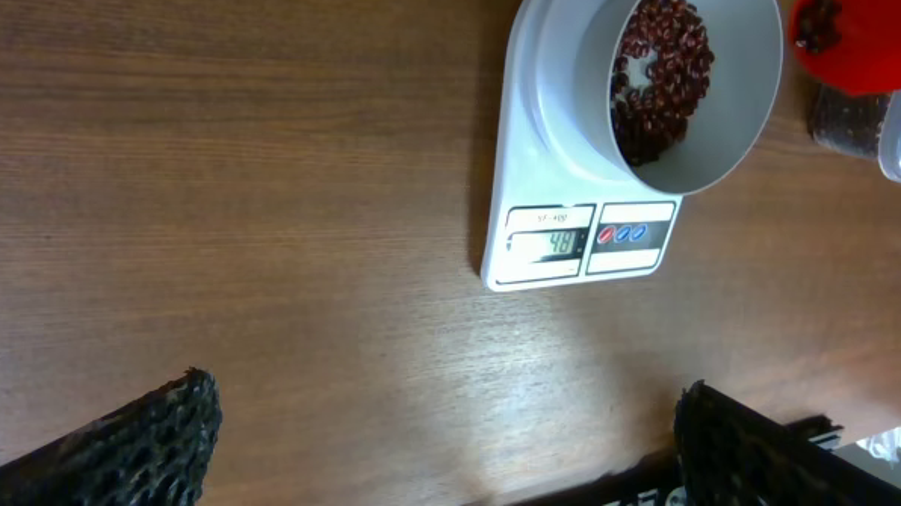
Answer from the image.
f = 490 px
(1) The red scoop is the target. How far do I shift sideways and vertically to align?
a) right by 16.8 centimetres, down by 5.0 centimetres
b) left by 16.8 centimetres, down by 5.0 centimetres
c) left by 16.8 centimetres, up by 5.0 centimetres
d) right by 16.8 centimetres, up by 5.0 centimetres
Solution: d) right by 16.8 centimetres, up by 5.0 centimetres
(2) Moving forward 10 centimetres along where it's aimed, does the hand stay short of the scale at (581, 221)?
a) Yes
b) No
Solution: a) Yes
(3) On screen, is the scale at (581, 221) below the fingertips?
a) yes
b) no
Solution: b) no
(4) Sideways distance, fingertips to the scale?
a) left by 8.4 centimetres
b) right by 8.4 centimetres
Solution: b) right by 8.4 centimetres
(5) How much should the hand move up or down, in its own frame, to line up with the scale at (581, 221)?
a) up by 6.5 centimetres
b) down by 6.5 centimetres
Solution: b) down by 6.5 centimetres
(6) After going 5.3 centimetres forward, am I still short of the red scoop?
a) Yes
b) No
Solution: a) Yes
